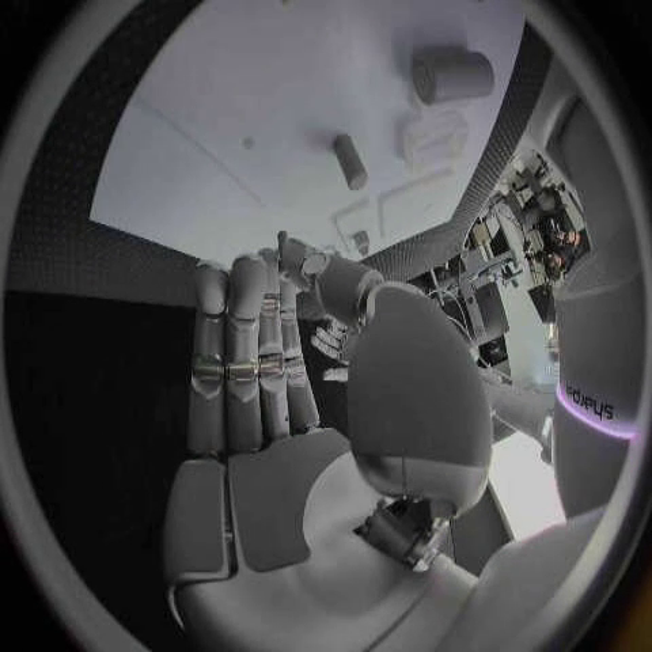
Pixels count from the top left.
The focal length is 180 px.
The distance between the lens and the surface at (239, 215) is 16.3 cm.
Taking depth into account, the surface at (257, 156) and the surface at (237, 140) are 2.1 cm apart.
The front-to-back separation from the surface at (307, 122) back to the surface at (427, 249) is 33.2 cm.
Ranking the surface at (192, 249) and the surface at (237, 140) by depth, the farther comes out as the surface at (192, 249).
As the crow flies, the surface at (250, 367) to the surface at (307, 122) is 13.9 cm.
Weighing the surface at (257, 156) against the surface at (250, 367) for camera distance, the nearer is the surface at (250, 367).
